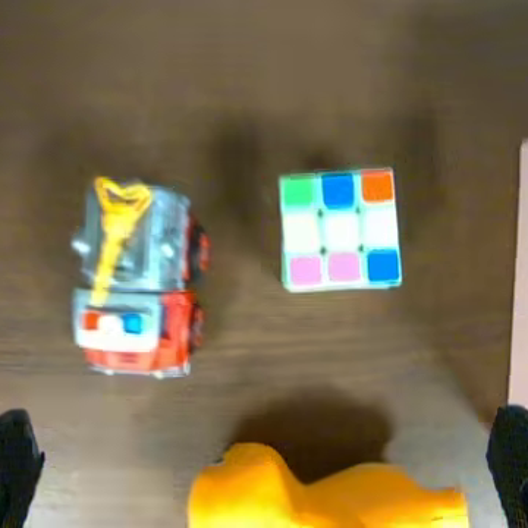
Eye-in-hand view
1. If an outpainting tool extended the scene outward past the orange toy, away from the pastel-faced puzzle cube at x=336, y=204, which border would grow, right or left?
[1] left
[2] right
[1]
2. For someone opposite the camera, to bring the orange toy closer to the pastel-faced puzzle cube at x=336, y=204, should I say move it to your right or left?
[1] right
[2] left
[2]
